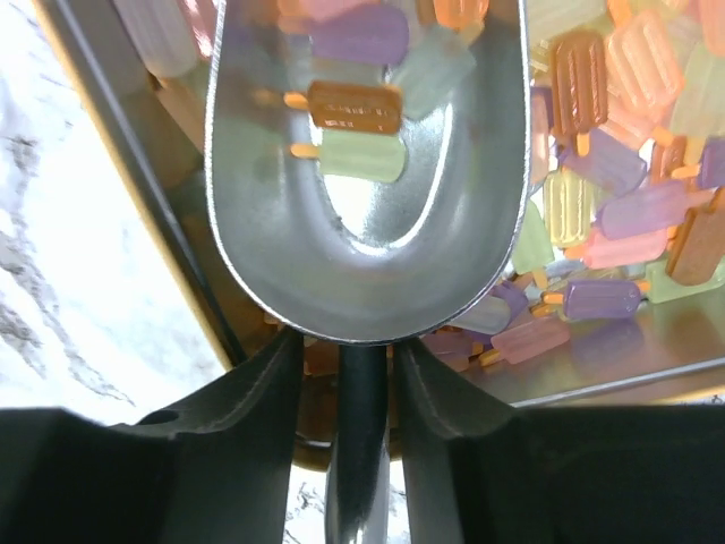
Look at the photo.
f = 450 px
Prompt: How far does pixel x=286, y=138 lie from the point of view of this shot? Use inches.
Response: 5.1in

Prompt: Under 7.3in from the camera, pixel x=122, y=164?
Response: Yes

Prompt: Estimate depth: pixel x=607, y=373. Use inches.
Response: 5.9in

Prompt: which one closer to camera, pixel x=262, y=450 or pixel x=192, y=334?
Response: Pixel x=262, y=450

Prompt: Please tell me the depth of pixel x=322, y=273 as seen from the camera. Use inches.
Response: 5.0in

